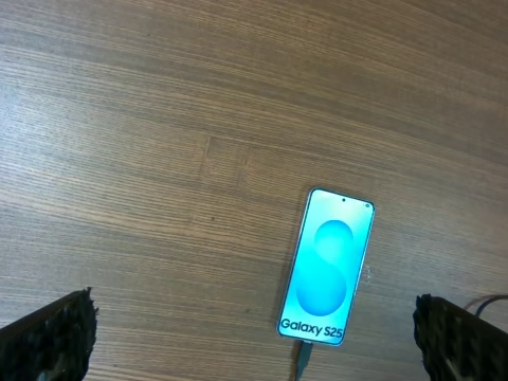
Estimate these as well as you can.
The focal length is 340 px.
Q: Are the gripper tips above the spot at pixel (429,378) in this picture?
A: Yes
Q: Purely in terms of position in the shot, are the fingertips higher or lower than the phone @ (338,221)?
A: Lower
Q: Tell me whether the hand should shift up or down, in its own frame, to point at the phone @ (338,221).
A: Down
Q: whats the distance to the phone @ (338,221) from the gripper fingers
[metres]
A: About 0.252 metres
